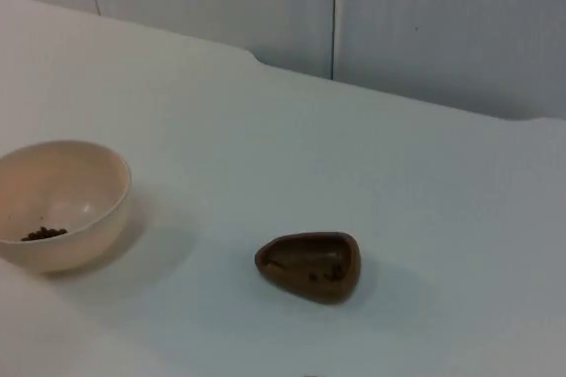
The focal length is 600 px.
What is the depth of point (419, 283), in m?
0.55
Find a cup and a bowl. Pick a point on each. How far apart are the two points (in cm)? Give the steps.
Cup: pixel (309, 264), depth ≈ 54.9 cm
Bowl: pixel (54, 203), depth ≈ 61.0 cm
Difference in the image plane ≈ 26.1 cm
Depth difference = 61.0 - 54.9 = 6.1 cm
Distance = √(difference in the image plane² + depth difference²) = √(26.1² + 6.1²) = 26.8 cm
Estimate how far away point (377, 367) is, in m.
0.48
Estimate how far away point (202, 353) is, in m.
0.49
